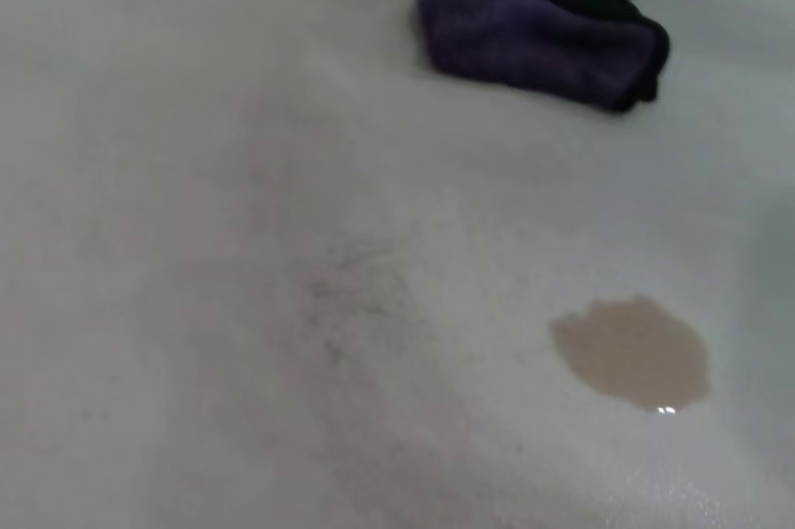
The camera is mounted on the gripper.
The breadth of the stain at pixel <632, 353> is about 59 millimetres.
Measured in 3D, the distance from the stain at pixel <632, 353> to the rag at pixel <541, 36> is 187 millimetres.
